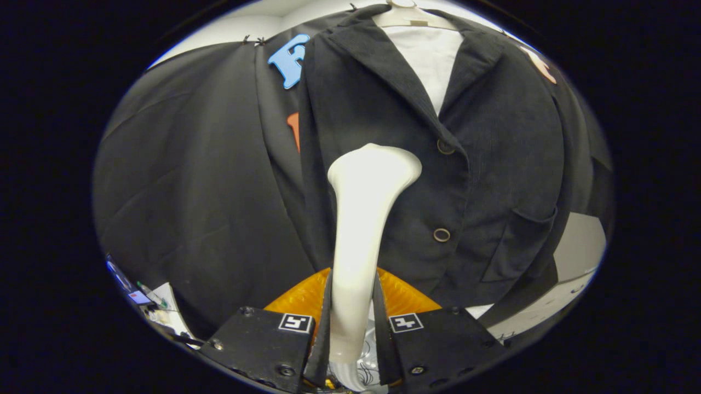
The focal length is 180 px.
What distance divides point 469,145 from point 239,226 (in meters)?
0.893

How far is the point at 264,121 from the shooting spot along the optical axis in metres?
0.679

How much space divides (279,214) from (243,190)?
0.827ft

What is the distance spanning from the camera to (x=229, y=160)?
605 mm

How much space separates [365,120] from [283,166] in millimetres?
686

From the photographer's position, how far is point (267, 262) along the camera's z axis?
2.763 ft

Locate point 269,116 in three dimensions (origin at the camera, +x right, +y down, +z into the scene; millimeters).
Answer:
(-404, -450, 668)

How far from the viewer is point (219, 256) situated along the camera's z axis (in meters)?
0.609

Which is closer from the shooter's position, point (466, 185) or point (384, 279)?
point (384, 279)

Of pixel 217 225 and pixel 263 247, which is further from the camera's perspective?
pixel 263 247

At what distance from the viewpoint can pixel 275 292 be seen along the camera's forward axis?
88.9 centimetres

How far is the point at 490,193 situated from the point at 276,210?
904 mm

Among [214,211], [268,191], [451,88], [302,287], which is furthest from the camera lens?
[268,191]

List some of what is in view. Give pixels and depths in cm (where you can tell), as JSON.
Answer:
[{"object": "dark jacket", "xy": [493, 148], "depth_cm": 14.1}, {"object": "hanger", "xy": [412, 17]}, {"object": "white shirt", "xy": [430, 60]}, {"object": "garment steamer", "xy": [358, 241], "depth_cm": 12.2}]

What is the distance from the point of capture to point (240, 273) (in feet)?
2.293

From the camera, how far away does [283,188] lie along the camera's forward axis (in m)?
0.853

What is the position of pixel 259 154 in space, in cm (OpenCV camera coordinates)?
(-45.2, -24.4, 72.1)

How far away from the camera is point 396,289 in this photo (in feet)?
0.335
